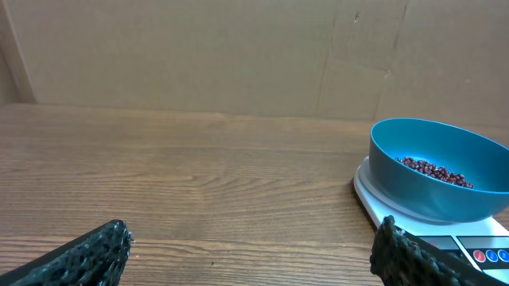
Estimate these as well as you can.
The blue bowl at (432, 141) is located 39.1 cm from the end effector's fingertips.
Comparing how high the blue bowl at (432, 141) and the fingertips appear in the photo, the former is higher.
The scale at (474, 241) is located 32.6 cm from the end effector's fingertips.
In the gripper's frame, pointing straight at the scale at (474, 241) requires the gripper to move down.
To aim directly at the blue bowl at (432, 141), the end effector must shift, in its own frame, down.
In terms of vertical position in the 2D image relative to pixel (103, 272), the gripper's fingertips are further up.
